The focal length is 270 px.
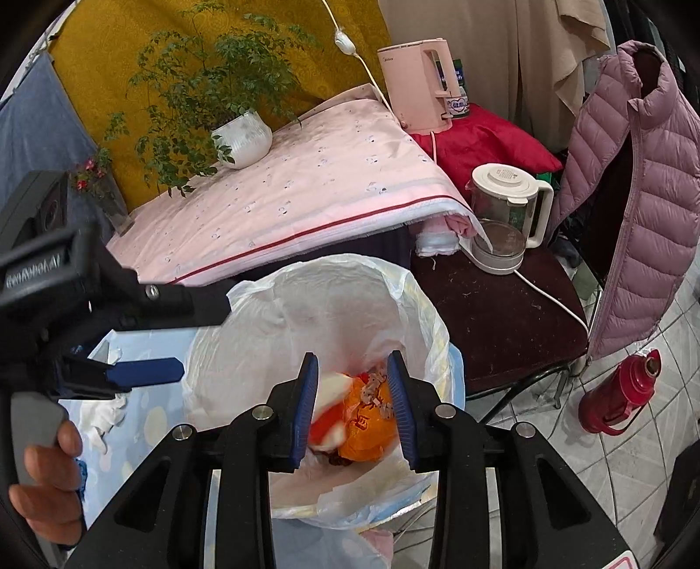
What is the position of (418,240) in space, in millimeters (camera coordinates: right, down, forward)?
(84, -67, 328)

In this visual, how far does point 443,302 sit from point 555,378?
22.30 inches

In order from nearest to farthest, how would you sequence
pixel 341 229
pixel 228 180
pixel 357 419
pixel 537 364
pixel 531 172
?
1. pixel 341 229
2. pixel 357 419
3. pixel 537 364
4. pixel 531 172
5. pixel 228 180

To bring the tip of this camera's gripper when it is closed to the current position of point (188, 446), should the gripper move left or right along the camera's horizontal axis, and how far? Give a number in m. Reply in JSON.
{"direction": "left", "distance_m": 0.048}

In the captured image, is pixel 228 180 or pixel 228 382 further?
pixel 228 180

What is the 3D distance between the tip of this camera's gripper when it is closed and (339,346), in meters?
0.258

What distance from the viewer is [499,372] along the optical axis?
0.420 m

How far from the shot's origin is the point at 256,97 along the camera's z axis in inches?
17.43

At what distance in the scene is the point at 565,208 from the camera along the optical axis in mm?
461

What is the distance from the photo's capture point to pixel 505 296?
50.3 cm

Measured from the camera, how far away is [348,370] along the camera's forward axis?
0.416 meters

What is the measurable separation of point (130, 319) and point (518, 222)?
57.1 cm

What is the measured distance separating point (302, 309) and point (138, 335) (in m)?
0.305

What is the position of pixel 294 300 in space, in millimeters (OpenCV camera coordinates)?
(-67, 7, 314)

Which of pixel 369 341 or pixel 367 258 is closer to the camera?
pixel 367 258

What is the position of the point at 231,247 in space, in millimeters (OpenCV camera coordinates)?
(-162, -63, 337)

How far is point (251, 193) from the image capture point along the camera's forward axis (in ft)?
1.515

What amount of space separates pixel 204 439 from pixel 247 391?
25.6cm

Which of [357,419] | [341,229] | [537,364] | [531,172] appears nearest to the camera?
[341,229]

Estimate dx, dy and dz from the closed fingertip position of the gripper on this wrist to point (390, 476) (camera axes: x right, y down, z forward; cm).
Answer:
(2.2, 7.3, 0.7)

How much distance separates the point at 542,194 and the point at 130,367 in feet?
2.206

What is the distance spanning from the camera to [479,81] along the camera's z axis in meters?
0.611

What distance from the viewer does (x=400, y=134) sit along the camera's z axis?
1.410ft

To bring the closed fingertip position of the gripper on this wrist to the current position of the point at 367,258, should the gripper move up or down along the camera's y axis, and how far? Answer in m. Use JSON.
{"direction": "up", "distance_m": 0.072}

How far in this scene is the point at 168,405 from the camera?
238mm

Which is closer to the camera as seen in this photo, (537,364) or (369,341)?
(369,341)

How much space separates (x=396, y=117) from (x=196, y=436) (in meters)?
0.664
